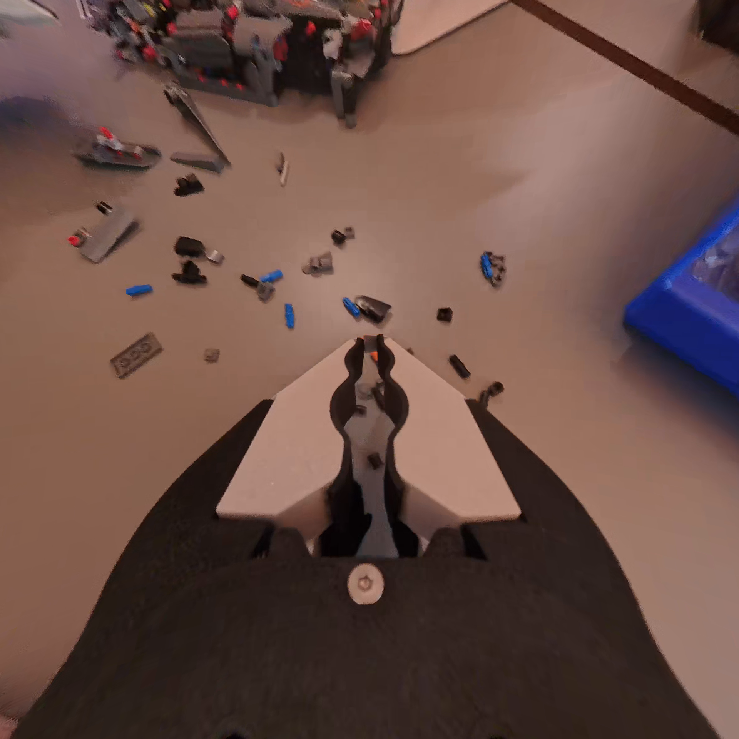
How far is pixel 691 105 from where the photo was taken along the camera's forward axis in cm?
24.8

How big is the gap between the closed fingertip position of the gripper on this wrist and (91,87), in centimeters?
40.0

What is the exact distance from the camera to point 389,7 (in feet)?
0.80

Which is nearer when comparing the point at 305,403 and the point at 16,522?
the point at 305,403

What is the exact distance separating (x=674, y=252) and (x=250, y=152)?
327 mm

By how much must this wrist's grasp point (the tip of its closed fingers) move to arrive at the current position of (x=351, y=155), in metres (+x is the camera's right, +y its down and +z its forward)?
(-0.015, -0.160, 0.102)

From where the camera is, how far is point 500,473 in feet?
0.24

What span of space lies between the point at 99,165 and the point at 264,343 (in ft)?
0.77

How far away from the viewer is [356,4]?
0.766 ft

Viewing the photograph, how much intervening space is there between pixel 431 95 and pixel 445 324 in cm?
22.0

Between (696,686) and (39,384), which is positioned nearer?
(696,686)

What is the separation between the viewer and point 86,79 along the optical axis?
11.97 inches

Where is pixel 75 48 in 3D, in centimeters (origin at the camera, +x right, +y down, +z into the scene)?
(-30.4, -33.2, 32.0)

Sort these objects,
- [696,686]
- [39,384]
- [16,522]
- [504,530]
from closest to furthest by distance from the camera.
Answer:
[504,530] < [696,686] < [16,522] < [39,384]

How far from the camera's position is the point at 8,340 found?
21.8cm

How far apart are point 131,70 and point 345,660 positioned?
1.580ft

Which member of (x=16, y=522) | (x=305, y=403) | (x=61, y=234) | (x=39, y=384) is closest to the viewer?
(x=305, y=403)

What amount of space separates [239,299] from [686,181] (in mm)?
334

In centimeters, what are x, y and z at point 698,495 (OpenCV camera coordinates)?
(17.3, 6.7, 16.3)

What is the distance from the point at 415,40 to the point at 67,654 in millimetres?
509

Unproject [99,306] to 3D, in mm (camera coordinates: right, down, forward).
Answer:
(-194, -45, 222)

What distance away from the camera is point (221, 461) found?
7.5cm

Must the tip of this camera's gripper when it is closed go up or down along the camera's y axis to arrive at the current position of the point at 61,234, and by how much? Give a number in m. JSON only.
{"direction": "up", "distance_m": 0.092}

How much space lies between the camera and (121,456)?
18.8cm

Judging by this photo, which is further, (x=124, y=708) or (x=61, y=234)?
(x=61, y=234)

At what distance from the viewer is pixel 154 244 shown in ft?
0.78

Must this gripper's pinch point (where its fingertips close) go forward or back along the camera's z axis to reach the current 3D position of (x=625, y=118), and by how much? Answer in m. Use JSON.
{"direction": "forward", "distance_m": 0.096}
